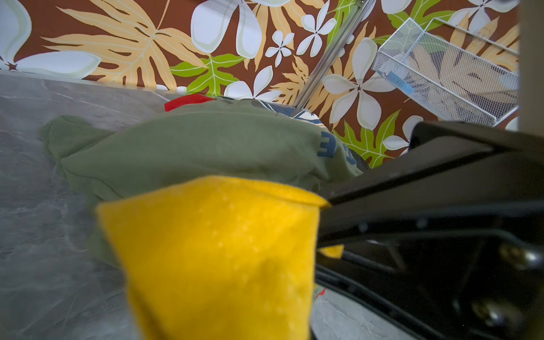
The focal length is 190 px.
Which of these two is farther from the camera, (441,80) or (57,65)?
(441,80)

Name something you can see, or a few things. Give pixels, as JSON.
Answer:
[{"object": "cloth", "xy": [217, 250]}]

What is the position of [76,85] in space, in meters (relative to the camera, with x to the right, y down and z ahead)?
(-0.342, -0.136, 0.333)

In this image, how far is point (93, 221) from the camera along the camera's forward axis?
0.231 meters

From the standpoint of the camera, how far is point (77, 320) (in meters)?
0.180

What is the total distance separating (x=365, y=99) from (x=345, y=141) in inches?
5.57

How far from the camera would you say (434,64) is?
1.599 ft

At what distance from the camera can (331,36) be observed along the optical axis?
0.630m

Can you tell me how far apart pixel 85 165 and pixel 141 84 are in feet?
1.115

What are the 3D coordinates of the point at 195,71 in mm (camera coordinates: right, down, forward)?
(-190, -226, 478)

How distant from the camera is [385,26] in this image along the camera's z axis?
557 mm

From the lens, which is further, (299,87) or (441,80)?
(299,87)

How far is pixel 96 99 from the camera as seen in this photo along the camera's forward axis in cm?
33.7

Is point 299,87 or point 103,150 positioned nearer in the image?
point 103,150

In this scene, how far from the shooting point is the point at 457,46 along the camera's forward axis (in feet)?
1.481

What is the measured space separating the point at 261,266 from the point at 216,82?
22.08 inches

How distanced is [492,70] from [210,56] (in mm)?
639

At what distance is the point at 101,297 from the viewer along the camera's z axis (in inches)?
7.73
